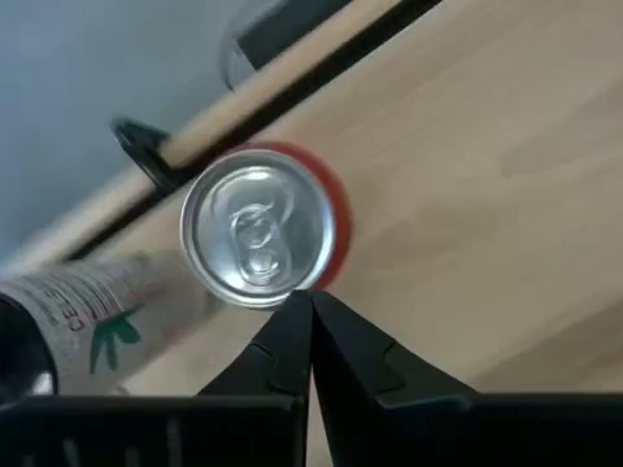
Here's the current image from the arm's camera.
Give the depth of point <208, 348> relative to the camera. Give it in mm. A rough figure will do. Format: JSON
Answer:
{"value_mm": 274}
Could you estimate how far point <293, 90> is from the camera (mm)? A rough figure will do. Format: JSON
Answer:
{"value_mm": 286}
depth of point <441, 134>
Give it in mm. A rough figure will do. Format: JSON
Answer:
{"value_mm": 252}
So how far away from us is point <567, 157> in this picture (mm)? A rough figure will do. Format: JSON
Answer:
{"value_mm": 246}
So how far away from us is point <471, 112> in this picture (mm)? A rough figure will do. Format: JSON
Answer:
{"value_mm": 250}
